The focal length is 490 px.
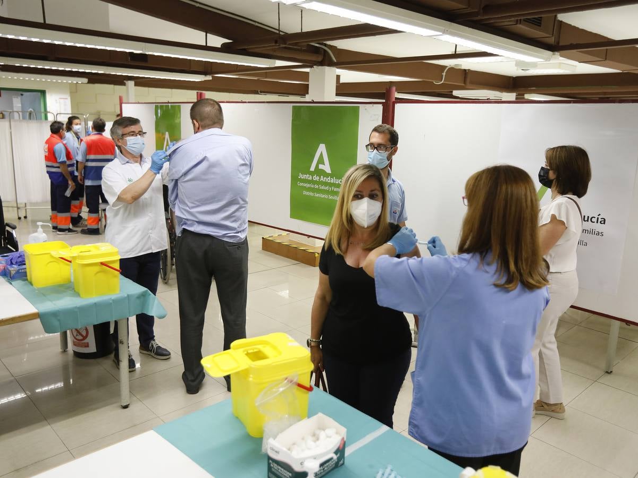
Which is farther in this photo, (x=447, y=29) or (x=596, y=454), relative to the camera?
(x=447, y=29)

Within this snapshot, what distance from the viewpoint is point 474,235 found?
1399mm

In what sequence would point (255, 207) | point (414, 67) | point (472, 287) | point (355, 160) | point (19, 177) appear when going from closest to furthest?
1. point (472, 287)
2. point (355, 160)
3. point (255, 207)
4. point (414, 67)
5. point (19, 177)

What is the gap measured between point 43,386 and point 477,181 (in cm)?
311

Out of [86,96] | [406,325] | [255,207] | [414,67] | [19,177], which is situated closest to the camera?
[406,325]

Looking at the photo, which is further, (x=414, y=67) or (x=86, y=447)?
(x=414, y=67)

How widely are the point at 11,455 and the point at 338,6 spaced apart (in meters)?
2.99

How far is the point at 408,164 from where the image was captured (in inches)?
151

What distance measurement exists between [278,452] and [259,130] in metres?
3.86

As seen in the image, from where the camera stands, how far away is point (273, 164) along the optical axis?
15.3 ft

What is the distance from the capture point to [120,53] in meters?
6.78

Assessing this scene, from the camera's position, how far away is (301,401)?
1.51 meters

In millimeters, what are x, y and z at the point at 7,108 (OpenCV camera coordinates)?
(-7340, -3090, 11492)

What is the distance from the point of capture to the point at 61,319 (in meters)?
2.53

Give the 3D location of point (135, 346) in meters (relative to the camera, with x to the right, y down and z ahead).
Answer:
(-1.45, 0.85, 3.87)

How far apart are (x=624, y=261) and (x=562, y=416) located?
3.41 ft

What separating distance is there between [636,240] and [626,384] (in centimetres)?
127

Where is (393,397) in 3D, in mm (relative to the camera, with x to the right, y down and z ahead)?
(309, 658, 2059)

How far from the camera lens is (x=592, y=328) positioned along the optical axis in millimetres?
4695

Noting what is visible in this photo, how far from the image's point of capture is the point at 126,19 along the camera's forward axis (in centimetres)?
610

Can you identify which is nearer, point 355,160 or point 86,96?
point 355,160

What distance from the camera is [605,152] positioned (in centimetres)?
306

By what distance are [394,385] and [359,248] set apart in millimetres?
582
